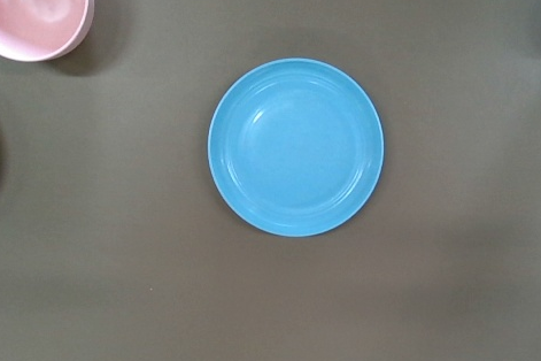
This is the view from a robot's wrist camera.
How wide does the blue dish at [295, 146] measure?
around 201mm
